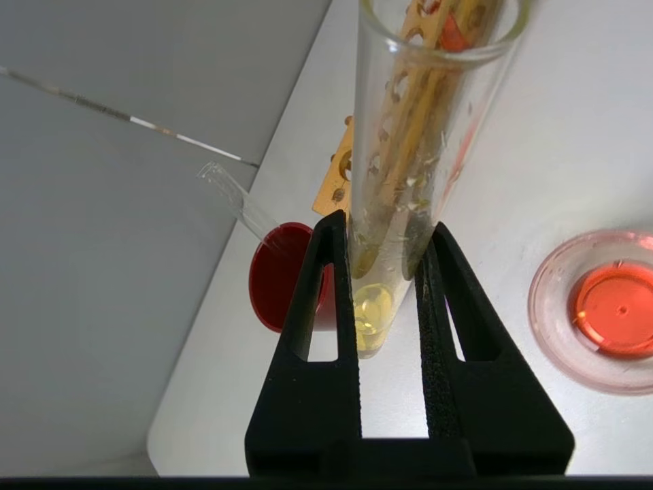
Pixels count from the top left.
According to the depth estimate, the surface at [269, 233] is 342 mm from the camera.
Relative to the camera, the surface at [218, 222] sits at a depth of 503 mm.
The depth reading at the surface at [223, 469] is 473 mm.
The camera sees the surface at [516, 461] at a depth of 65 mm.
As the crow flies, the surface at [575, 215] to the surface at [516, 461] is 265 mm.
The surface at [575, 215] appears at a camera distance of 285 mm.
